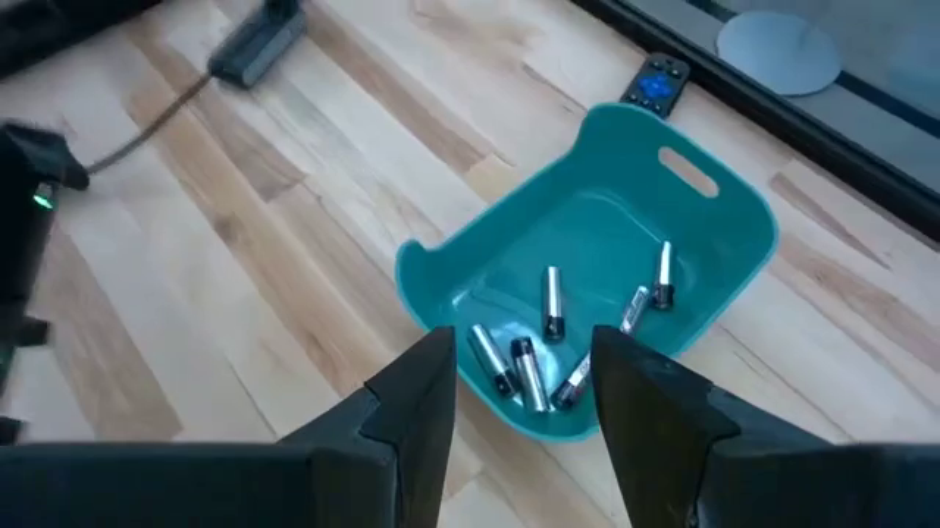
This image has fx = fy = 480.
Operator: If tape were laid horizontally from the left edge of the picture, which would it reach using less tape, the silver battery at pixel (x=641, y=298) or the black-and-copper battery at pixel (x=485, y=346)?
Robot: the black-and-copper battery
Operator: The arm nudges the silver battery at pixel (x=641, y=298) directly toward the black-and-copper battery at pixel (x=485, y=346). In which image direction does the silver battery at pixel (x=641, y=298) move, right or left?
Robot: left
